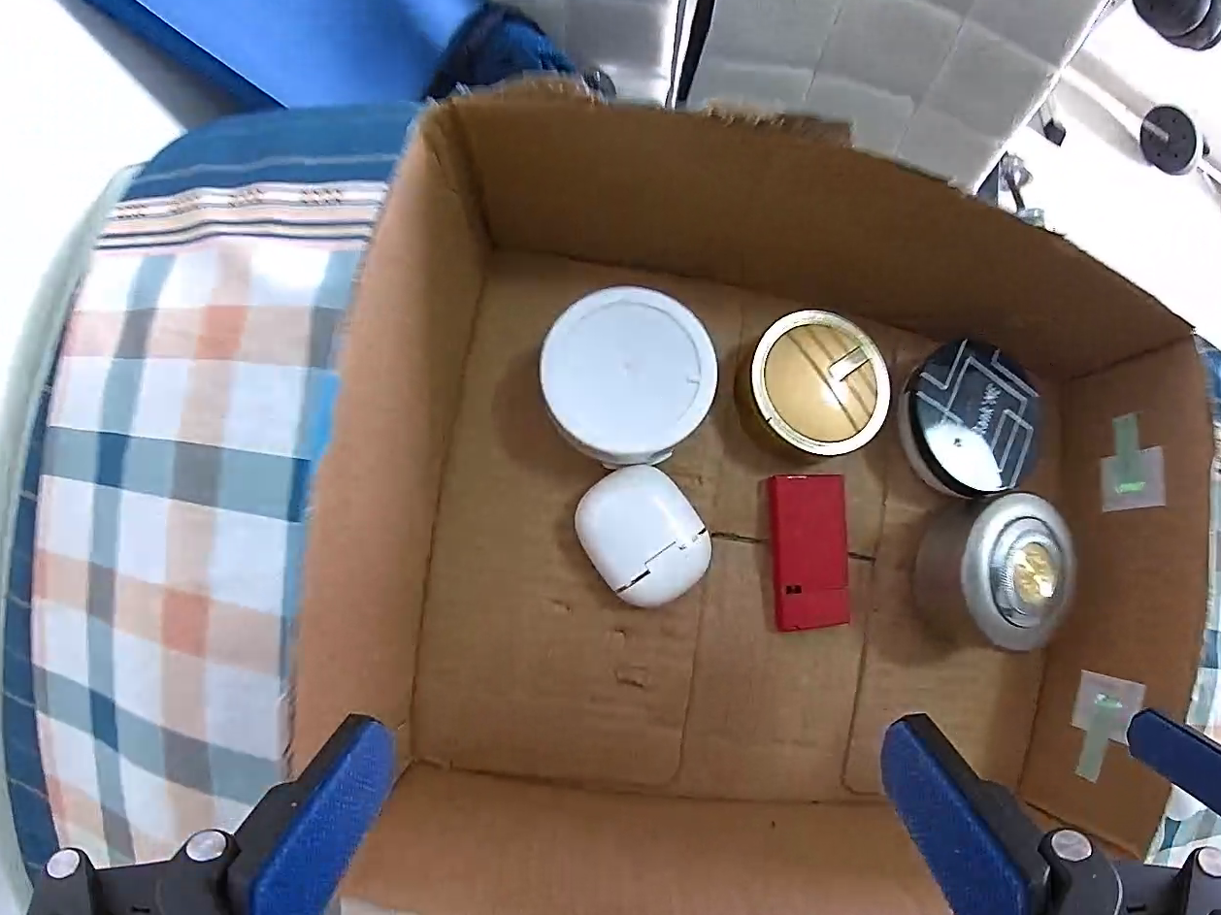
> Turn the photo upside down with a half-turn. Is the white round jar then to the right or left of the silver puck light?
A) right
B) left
A
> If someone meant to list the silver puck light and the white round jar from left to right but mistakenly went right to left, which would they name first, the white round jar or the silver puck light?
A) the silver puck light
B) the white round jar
A
